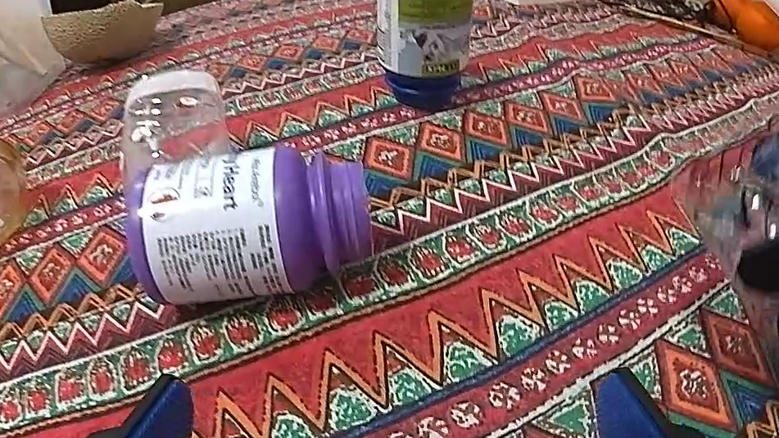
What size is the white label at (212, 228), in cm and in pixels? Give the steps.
Physical size ~ 5.8 cm
Opposite edges: (203, 157), (221, 300)
Size in the image = sqrt((221 - 203)**2 + (300 - 157)**2) = 144 px
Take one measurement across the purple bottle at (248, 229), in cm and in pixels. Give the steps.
Physical size ~ 5.8 cm
Opposite edges: (238, 153), (257, 295)
Size in the image = sqrt((257 - 238)**2 + (295 - 153)**2) = 143 px
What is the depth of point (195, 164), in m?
0.19
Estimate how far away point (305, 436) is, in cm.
17.2
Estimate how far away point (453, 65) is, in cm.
31.3
